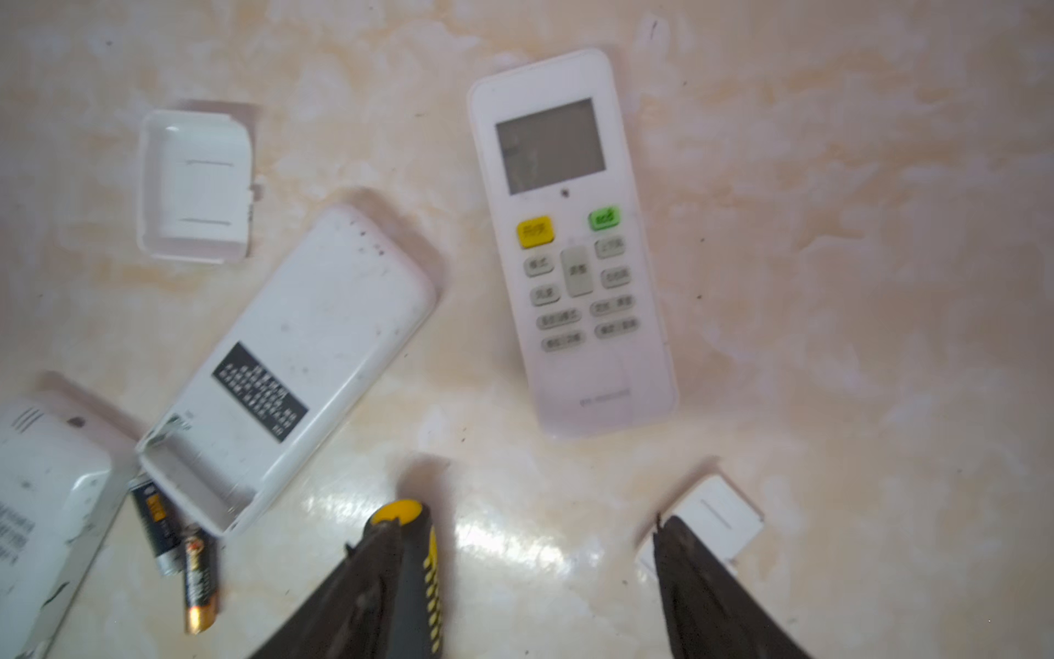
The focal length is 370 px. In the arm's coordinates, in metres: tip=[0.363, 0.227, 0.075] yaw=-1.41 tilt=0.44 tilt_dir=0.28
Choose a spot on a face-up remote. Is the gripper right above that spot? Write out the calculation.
Face-up remote: at (571, 240)
Where the gripper would land: (528, 451)
Offset right in the picture: about 0.017 m
Offset up in the picture: about 0.080 m
Picture right, in the arm's axes = (cos(yaw), sin(yaw)) = (cos(-1.41), sin(-1.41)) = (0.160, -0.987)
Picture up, in the arm's axes = (-sin(yaw), cos(yaw)) = (0.987, 0.160)
Move = offset right * picture right + offset up * picture up = 0.017 * (0.160, -0.987) + 0.080 * (0.987, 0.160) = (0.082, -0.004) m
Target = tip + move = (0.363, 0.227) + (0.082, -0.004) = (0.445, 0.223) m
Length of the move = sqrt(0.082^2 + (-0.004)^2) = 0.082 m
Lined up (within 0.02 m)? 0.082 >= 0.02, so no
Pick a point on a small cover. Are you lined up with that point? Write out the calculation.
Small cover: at (719, 519)
Where the gripper would land: (528, 451)
Offset right in the picture: about 0.080 m
Offset up in the picture: about -0.026 m
Picture right, in the arm's axes = (cos(yaw), sin(yaw)) = (cos(-1.41), sin(-1.41)) = (0.160, -0.987)
Picture up, in the arm's axes = (-sin(yaw), cos(yaw)) = (0.987, 0.160)
Move = offset right * picture right + offset up * picture up = 0.080 * (0.160, -0.987) + (-0.026) * (0.987, 0.160) = (-0.013, -0.083) m
Target = tip + move = (0.363, 0.227) + (-0.013, -0.083) = (0.350, 0.144) m
Length of the move = sqrt((-0.013)^2 + (-0.083)^2) = 0.084 m
Lined up (within 0.02 m)? 0.084 >= 0.02, so no
